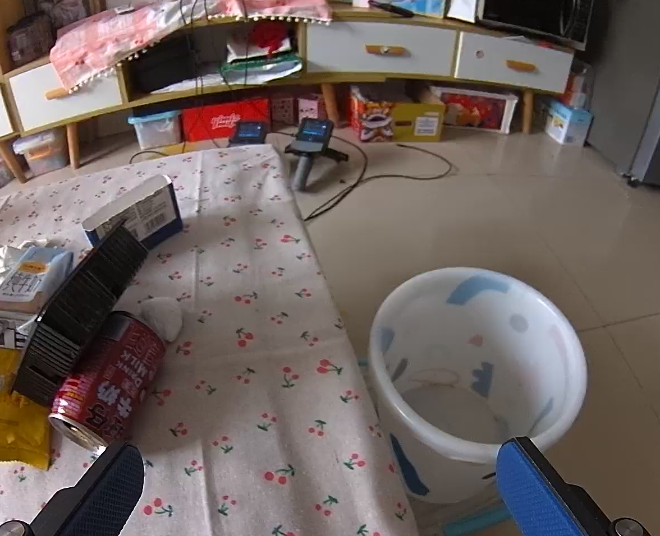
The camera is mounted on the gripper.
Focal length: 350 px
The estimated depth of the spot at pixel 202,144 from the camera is 1.293 m.
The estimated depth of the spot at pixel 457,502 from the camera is 0.403 m.
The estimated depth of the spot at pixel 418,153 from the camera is 1.301 m.
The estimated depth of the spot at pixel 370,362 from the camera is 0.329 m.
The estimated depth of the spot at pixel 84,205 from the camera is 0.483 m.
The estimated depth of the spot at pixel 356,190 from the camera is 1.110 m.
